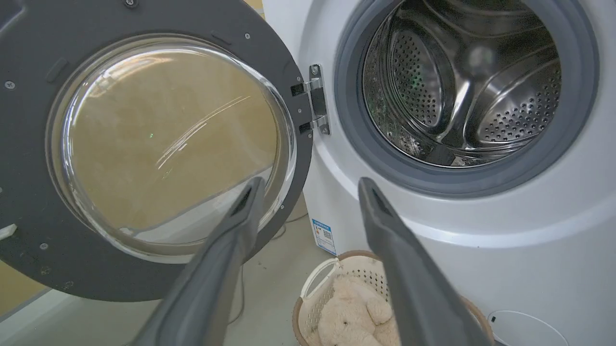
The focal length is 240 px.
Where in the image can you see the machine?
[529, 250]

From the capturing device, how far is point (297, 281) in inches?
27.08

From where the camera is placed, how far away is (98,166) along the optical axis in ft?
1.014

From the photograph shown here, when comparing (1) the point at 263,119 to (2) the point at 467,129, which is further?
(2) the point at 467,129

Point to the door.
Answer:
[28, 192]

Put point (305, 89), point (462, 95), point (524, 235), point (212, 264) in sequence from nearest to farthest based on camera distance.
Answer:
point (212, 264) → point (524, 235) → point (305, 89) → point (462, 95)

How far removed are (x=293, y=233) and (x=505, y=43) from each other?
816 millimetres

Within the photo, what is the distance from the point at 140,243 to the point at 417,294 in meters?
0.420

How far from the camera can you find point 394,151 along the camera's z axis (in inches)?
18.86

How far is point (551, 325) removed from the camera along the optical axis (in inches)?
13.52

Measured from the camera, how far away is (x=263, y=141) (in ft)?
1.408

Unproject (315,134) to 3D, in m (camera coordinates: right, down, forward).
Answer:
(0.020, -0.081, 0.521)

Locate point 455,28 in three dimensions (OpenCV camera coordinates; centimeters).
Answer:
(37.0, -35.6, 56.7)

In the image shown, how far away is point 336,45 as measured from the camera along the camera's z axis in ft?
1.328

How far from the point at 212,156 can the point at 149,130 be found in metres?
0.095

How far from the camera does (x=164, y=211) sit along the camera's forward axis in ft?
1.206

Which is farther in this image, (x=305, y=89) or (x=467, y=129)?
(x=467, y=129)

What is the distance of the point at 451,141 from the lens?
0.708 m

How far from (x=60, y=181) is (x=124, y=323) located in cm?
58.4
